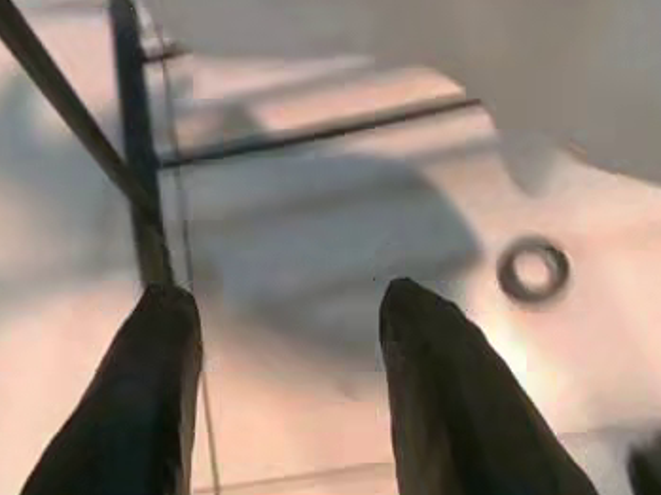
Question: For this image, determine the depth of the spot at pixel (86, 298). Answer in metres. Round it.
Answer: approximately 0.72 m

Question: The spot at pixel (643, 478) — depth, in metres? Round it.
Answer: approximately 0.65 m

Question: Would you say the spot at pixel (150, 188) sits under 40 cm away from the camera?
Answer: no

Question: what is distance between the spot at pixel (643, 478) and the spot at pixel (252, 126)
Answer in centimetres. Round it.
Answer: approximately 46 cm

